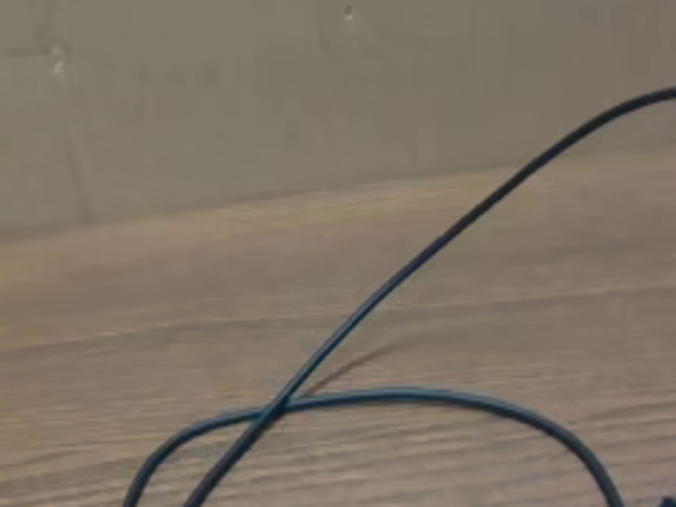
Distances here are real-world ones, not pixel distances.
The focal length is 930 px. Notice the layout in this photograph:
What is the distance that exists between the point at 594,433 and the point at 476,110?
27.5 cm

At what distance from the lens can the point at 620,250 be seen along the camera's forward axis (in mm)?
517

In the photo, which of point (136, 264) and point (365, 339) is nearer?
point (365, 339)

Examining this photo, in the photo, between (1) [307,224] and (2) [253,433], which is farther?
(1) [307,224]

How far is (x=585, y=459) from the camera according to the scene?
1.235ft

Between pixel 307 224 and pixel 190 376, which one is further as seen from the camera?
pixel 307 224

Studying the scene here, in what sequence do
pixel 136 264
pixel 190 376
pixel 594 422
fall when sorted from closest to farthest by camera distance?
pixel 594 422
pixel 190 376
pixel 136 264

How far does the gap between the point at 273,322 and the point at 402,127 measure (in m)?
0.188

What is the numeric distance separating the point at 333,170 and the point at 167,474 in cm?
28.8

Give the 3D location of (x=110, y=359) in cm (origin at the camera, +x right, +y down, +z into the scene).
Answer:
(-12.0, 5.6, 47.6)

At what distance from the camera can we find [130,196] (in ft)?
2.072

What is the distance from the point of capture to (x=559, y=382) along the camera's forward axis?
422 millimetres

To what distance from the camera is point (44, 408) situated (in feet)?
1.456

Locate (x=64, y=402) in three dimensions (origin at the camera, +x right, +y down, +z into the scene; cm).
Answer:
(-13.5, 7.4, 44.5)

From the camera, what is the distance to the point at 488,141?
2.043 feet

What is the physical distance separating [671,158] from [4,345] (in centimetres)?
41.4

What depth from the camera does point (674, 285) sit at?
483 millimetres

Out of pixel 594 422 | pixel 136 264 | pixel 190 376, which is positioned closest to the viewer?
pixel 594 422

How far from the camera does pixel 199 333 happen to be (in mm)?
489

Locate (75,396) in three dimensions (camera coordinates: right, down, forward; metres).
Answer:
(-0.130, 0.072, 0.449)

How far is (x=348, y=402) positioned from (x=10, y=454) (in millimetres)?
157

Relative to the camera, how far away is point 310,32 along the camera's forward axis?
588 millimetres

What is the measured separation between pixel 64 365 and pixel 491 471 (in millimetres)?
227
